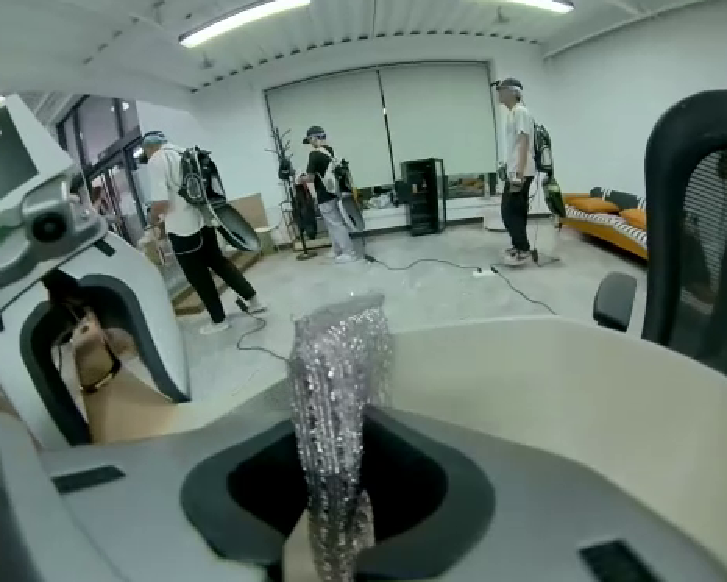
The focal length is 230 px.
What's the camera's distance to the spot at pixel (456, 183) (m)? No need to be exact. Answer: approx. 3.5 metres
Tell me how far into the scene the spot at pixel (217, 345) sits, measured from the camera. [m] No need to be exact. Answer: approx. 1.7 metres
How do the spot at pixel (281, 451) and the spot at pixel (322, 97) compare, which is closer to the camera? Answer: the spot at pixel (281, 451)
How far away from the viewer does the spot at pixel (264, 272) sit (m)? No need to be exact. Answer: approx. 3.0 metres
